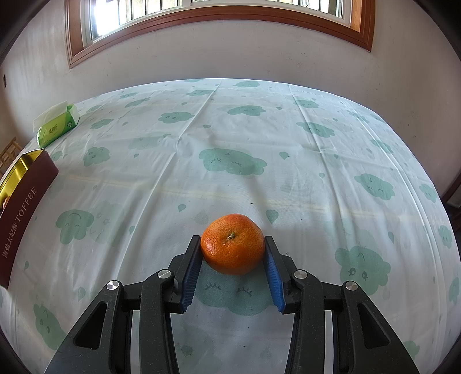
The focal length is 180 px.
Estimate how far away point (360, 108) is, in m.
0.36
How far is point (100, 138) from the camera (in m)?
0.24
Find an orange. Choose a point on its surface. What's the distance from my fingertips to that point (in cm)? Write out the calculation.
Where the fingertips would meet: at (232, 243), depth ≈ 12.9 cm
Orange: at (232, 240), depth ≈ 9.8 cm
Forward = object depth - fingertip depth = 9.8 - 12.9 = -3.1 cm
Right of the fingertips ≈ 0.0 cm
Down from the fingertips ≈ -1.0 cm
Straight-line distance = √(forward² + right² + down²) = √((-3.1)² + 0.0² + (-1.0)²) = 3.3 cm
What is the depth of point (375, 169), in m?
0.19
